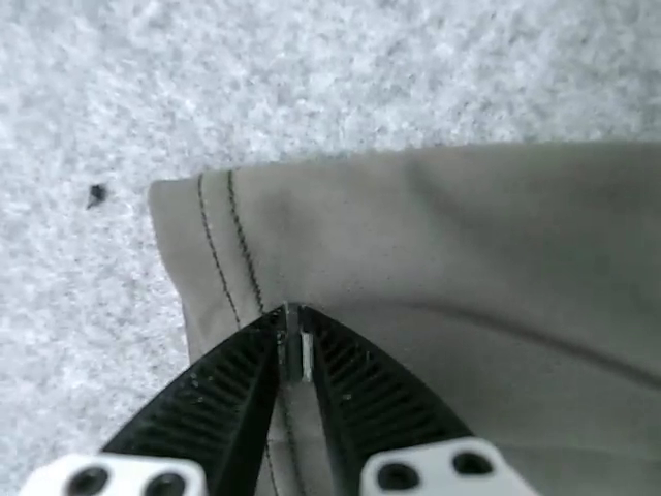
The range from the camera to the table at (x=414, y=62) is 4.2 in.
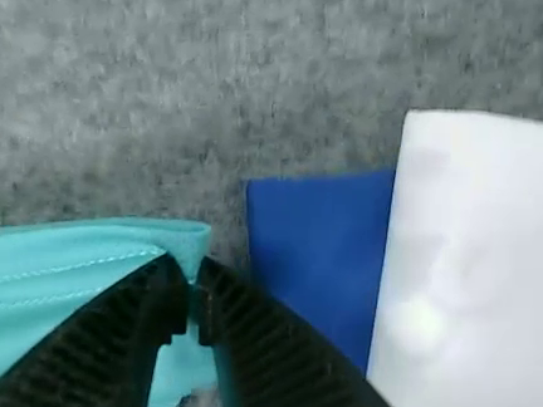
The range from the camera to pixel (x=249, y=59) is 6.6 in.
